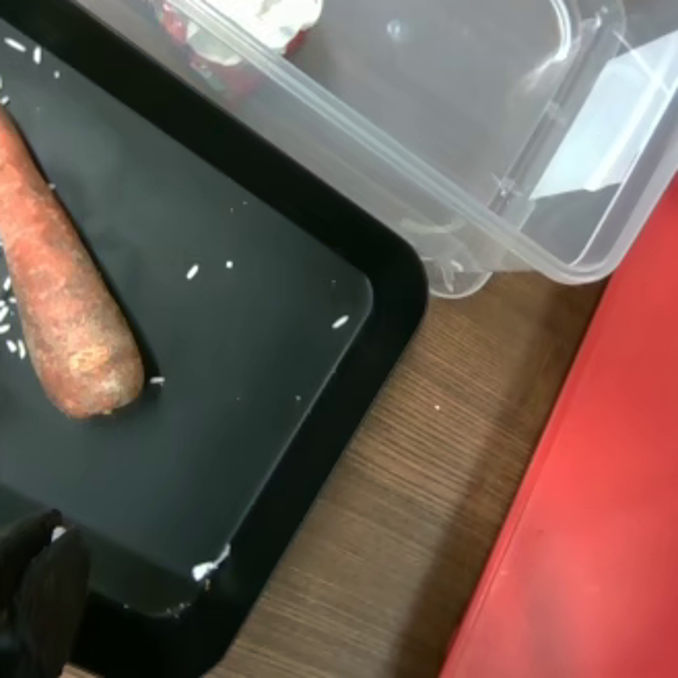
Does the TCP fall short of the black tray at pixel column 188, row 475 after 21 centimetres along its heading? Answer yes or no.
no
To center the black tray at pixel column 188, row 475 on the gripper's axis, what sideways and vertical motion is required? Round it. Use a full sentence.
The in-plane displacement from the gripper axis to the black tray at pixel column 188, row 475 amounts to 9 centimetres to the left and 11 centimetres down.
